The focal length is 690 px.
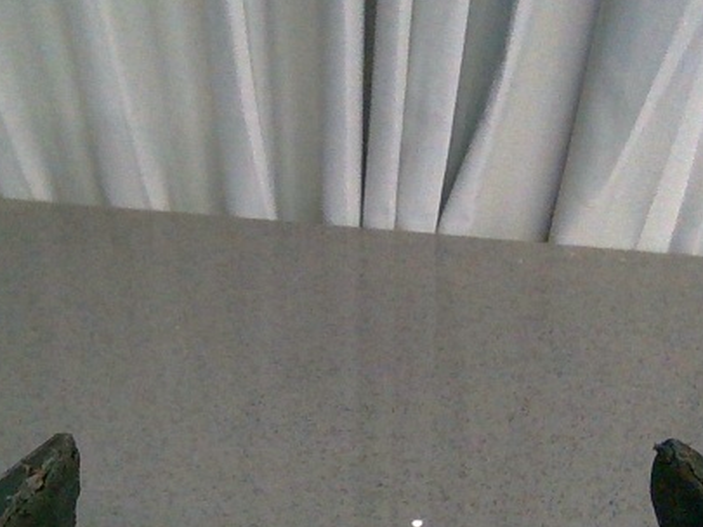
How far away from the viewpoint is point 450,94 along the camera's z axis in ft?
1.917

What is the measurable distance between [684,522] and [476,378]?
0.394m

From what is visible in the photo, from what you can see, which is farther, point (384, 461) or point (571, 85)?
point (571, 85)

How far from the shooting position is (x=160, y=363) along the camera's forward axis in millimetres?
490

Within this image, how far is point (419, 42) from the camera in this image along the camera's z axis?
57.0 cm

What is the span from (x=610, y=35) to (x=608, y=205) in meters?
0.141

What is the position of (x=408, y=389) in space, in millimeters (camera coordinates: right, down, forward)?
(39, 86, 471)

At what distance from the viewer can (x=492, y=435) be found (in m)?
0.431

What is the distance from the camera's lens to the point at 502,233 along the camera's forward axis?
66.7 centimetres

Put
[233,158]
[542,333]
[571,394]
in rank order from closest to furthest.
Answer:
[571,394] < [542,333] < [233,158]

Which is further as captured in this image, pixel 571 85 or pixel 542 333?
pixel 571 85

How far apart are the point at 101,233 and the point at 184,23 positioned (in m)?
0.215

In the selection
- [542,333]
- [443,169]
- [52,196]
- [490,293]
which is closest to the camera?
[542,333]

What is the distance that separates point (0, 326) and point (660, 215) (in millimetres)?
555

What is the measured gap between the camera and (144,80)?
66.1 cm

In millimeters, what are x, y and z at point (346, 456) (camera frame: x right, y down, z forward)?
(-3, 117, 414)

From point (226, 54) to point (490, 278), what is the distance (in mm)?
302

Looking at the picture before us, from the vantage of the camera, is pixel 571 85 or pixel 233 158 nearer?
pixel 571 85

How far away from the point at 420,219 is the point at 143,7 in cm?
32.1

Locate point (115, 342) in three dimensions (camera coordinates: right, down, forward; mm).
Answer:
(-179, 60, 513)

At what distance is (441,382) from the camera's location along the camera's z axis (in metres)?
0.477

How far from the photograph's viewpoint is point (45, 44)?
66.4 cm

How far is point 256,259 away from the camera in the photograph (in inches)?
24.68
